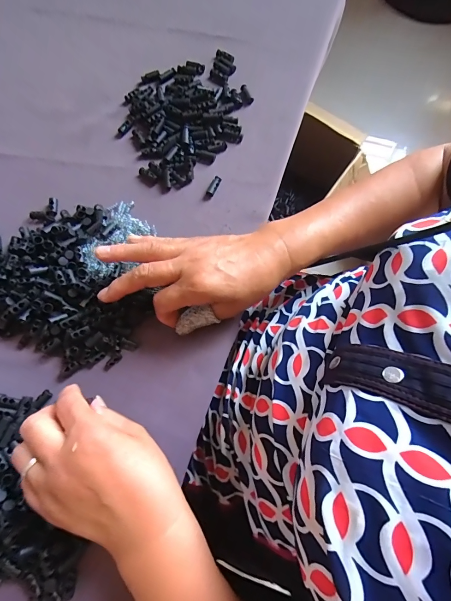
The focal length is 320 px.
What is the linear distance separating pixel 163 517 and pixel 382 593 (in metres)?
0.14

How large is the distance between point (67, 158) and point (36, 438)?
318mm

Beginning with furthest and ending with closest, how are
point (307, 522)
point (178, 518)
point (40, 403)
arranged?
1. point (40, 403)
2. point (178, 518)
3. point (307, 522)

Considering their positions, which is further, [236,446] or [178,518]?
[236,446]

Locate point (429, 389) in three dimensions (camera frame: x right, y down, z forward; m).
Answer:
(0.106, 0.046, 0.167)

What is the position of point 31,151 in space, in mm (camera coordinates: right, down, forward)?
(-235, -180, 389)

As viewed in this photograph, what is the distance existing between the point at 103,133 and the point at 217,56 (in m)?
0.18

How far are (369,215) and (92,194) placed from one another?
0.991 ft

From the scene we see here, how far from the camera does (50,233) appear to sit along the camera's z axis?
0.33 m

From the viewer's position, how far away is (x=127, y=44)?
1.437ft

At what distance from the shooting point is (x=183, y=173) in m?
0.37

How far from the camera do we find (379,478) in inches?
6.25

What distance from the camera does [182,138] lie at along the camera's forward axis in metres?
0.38

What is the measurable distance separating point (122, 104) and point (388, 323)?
0.40 meters

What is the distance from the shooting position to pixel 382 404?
0.18m

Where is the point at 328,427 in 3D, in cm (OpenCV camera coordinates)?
(6.0, 7.4, 18.8)

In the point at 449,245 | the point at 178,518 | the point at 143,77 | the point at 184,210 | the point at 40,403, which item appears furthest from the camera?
the point at 143,77

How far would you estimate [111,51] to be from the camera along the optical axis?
43.6 centimetres

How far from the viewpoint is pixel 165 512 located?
227mm

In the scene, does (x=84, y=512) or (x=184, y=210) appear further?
(x=184, y=210)

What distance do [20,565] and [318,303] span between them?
32.7 centimetres

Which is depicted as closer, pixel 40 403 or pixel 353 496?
pixel 353 496

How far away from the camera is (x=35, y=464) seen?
22.6 centimetres
